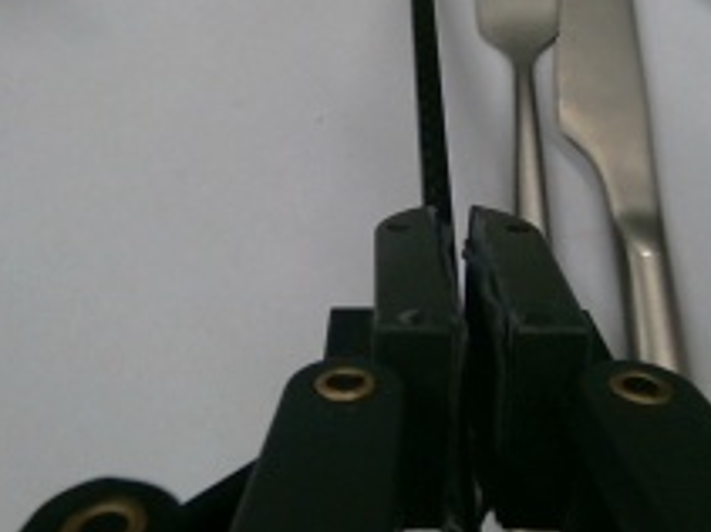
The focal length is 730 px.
Is point (x=571, y=479) nearer to the camera than the thin black chopstick at (x=426, y=62), or the other way round? -> It's point (x=571, y=479).
Estimate depth: point (x=372, y=129). Report lengths in millimeters. -> Roughly 178 mm from the viewpoint.
How far from the camera would you say point (x=557, y=163) is, in millimeters? -> The depth is 167 mm.
Which lies at a shorter distance from the camera: point (x=325, y=220) or point (x=291, y=15)? -> Point (x=325, y=220), by the look of it.
